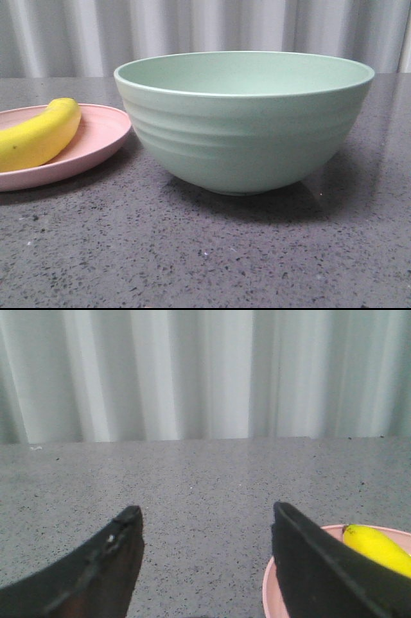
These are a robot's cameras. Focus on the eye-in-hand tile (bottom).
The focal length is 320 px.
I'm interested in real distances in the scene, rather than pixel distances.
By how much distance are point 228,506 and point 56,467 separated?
0.32 m

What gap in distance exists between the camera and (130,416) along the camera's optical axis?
0.68 metres

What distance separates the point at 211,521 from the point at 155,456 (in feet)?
0.78

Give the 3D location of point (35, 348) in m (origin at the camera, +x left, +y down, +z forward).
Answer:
(0.336, -0.202, 0.631)

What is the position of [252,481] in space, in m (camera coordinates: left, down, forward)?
(-0.074, 0.048, 0.502)

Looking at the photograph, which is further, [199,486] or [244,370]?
[244,370]

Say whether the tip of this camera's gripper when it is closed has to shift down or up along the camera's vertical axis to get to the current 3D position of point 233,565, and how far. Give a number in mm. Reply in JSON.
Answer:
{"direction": "down", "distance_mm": 85}

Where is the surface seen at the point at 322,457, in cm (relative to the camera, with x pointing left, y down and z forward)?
(-21.2, 1.2, 57.9)

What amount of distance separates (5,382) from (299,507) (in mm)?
621

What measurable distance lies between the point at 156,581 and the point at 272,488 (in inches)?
9.27

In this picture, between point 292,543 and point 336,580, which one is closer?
point 336,580

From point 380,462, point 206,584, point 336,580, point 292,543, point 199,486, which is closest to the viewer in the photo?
point 336,580

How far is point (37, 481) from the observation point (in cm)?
51.7

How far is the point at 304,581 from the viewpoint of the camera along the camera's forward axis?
0.287ft

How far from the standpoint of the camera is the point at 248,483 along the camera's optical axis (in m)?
0.49

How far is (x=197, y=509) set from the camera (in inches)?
16.91

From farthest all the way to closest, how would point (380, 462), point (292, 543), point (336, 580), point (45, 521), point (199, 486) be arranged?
point (380, 462) > point (199, 486) > point (45, 521) > point (292, 543) > point (336, 580)

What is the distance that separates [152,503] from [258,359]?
355 mm

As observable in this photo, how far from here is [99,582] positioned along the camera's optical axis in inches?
2.83

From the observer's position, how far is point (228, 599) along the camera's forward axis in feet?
0.95

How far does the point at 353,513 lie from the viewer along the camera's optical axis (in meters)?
0.42

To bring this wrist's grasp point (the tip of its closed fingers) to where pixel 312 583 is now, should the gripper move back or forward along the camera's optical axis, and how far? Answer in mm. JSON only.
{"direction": "back", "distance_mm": 35}

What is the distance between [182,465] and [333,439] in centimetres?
33.0

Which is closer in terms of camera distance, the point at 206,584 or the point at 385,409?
the point at 206,584

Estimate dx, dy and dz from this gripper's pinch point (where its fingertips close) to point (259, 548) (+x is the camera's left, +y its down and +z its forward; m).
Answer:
(-0.060, 0.075, 0.236)

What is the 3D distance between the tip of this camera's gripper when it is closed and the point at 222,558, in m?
0.24

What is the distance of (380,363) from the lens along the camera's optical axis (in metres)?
0.61
